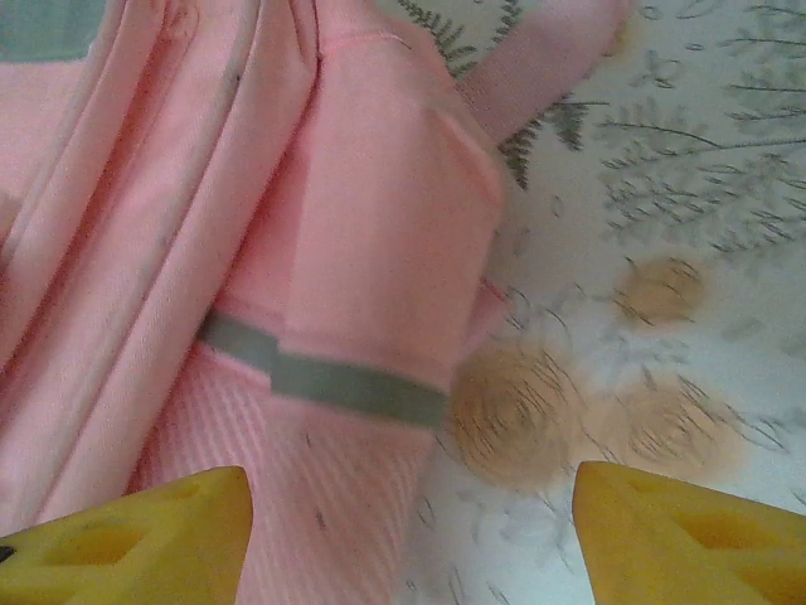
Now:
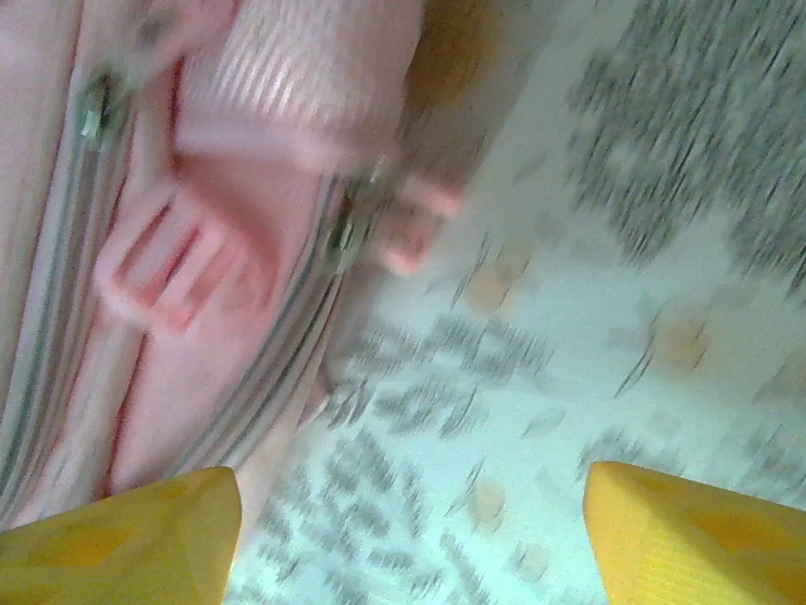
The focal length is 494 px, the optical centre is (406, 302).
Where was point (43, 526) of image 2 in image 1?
on the gripper
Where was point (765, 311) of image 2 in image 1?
out of view
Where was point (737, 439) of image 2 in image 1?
out of view
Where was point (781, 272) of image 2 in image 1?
out of view
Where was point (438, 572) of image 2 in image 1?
out of view
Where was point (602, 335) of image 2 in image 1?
out of view
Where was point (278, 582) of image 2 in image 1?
out of view
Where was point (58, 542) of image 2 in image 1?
on the gripper
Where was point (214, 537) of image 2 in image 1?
on the gripper
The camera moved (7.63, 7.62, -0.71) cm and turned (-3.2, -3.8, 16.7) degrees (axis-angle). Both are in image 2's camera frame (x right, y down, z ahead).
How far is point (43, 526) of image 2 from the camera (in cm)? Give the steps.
Match in image 1: it moves with the camera, so can't triangulate
Depth ≈ 6.9 cm
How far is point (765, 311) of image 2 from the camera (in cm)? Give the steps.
Match in image 1: out of view, so can't triangulate
Depth ≈ 10.2 cm
